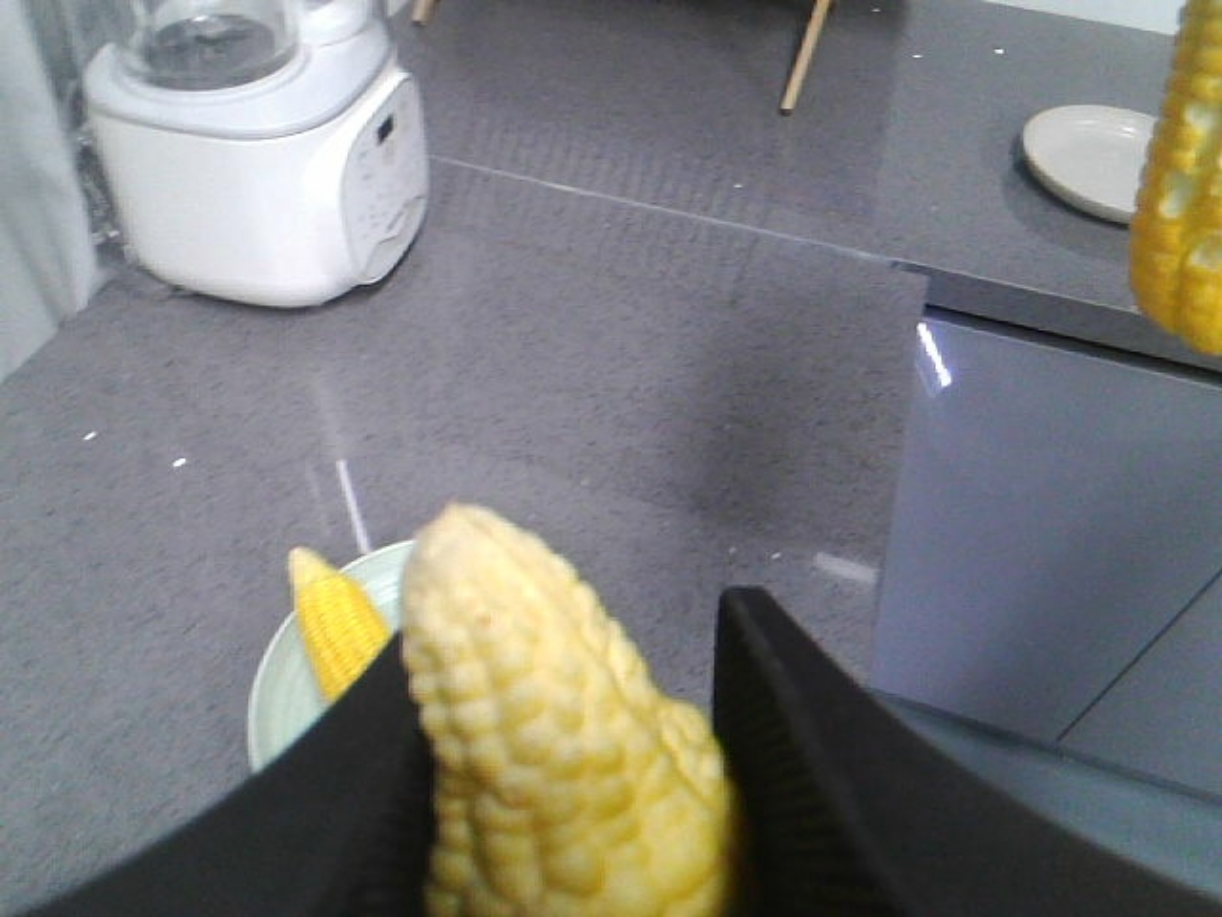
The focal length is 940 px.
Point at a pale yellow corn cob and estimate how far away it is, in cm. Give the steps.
Position in the image: (346, 631)
Endpoints: (301, 628), (371, 605)
Span in the image = sqrt((371 - 301)^2 + (628 - 605)^2) = 74 px
Actual span: about 3.9 cm
Depth = focal length * actual span / span in the image = 940 * 3.9 / 74 = 49.5 cm
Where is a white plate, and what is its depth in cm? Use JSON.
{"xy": [1083, 151], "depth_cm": 96.6}
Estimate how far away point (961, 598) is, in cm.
113.7
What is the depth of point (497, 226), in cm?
84.7
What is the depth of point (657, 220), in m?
0.87
